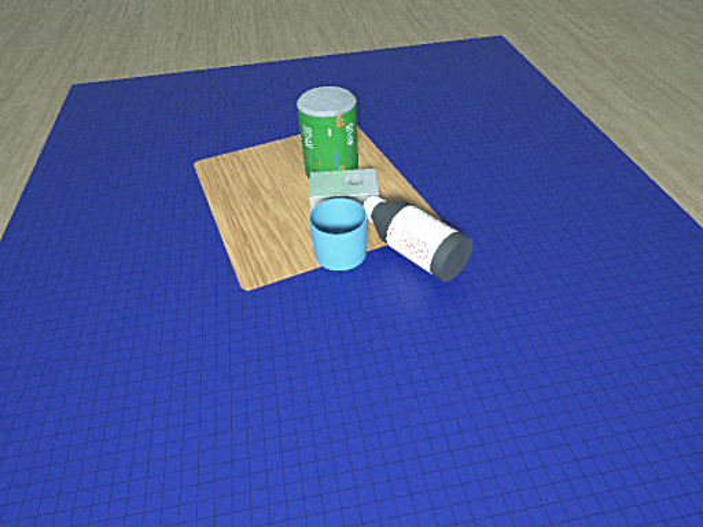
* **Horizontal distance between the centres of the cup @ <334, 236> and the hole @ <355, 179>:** 10.3 centimetres
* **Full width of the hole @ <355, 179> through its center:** 2.6 centimetres
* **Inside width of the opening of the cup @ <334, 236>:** 6.1 centimetres
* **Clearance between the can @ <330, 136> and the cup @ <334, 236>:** 9.5 centimetres
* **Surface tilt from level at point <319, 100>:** 0 degrees
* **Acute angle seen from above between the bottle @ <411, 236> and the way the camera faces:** 41 degrees
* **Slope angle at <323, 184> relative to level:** 0 degrees
